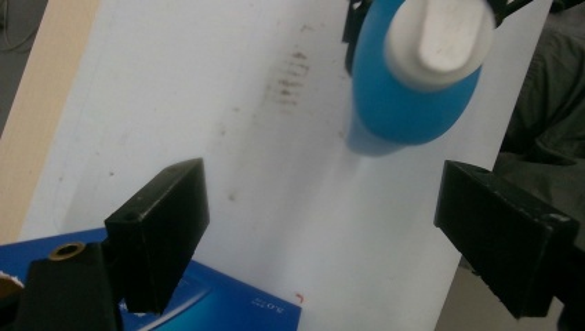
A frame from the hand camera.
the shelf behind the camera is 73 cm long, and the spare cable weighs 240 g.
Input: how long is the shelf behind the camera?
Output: the shelf behind the camera is 73 cm long.
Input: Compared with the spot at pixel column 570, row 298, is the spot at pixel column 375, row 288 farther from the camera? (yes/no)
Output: yes
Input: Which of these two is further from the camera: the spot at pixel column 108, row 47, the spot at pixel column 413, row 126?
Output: the spot at pixel column 108, row 47
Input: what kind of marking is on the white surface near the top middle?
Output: a row of brownish smudges
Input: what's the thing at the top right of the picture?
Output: it's a blue bottle with a white top.
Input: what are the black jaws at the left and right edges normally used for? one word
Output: gripping
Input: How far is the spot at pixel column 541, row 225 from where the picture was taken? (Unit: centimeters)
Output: around 6.2 cm
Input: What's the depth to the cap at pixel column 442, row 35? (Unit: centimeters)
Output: around 10.0 cm
